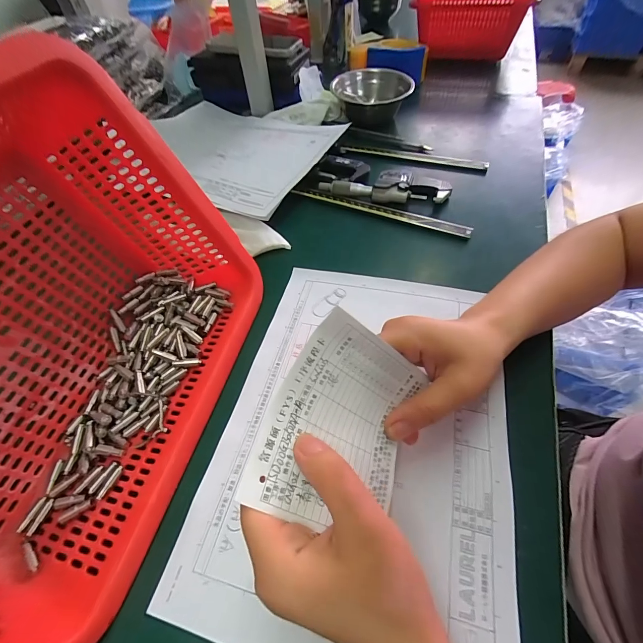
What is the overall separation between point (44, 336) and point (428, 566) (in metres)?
0.317

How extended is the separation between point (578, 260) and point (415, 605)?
272 mm

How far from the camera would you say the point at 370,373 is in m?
0.203

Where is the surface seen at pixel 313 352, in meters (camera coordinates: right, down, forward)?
(-0.005, 0.018, 0.186)

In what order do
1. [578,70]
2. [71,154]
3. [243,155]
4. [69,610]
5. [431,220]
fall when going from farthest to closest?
[578,70] > [243,155] > [431,220] > [71,154] > [69,610]

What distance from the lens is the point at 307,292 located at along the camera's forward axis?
13.56 inches

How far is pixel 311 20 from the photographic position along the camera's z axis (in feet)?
2.281

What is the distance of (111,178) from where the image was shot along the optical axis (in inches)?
10.32

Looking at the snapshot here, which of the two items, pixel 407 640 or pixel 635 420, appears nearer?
pixel 407 640

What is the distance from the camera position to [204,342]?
30.3 centimetres

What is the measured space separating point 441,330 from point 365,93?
52.4 cm

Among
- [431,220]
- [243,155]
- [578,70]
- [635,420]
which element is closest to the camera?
[635,420]

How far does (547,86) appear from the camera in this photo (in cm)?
170.1

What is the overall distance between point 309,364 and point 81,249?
0.235m

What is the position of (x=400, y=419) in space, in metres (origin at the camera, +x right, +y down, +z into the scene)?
(0.049, 0.060, 0.205)

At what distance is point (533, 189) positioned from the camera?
0.405 metres

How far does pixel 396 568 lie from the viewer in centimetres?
13.9

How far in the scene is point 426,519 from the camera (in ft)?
0.715

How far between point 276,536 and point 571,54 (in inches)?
109.26

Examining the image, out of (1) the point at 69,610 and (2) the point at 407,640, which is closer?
(2) the point at 407,640

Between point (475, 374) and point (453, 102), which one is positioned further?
point (453, 102)

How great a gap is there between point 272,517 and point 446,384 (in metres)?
0.121

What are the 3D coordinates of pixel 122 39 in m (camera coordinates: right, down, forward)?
(-0.289, -0.410, 0.482)
